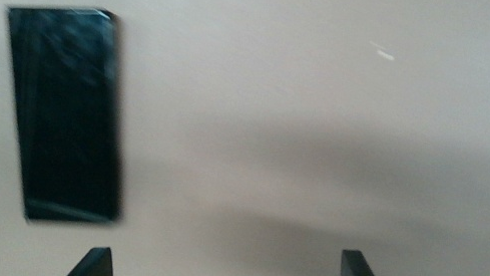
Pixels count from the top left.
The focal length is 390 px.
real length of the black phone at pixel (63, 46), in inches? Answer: 6.0 in
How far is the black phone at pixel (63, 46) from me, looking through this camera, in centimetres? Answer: 26.7 cm
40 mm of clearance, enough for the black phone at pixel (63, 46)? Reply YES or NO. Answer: NO
